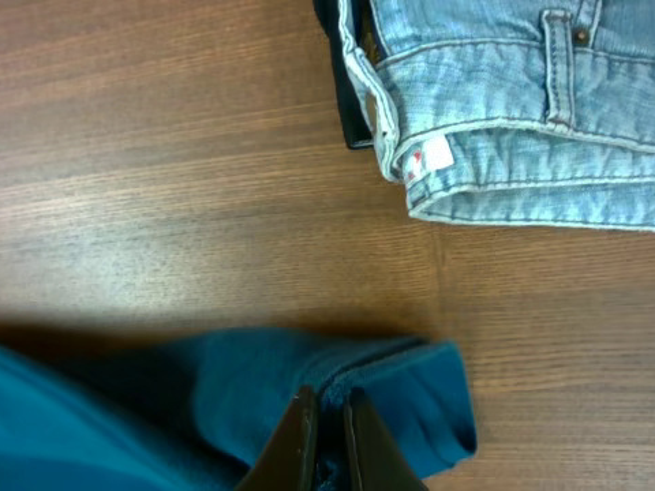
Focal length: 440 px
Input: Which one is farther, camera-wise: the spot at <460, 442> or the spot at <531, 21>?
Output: spot at <460, 442>
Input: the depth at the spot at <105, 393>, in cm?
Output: 26
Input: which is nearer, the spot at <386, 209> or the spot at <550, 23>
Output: spot at <550, 23>
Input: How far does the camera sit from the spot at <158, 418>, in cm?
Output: 26
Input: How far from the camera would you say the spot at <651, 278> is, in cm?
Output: 22
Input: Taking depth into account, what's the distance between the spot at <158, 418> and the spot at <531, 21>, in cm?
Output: 28
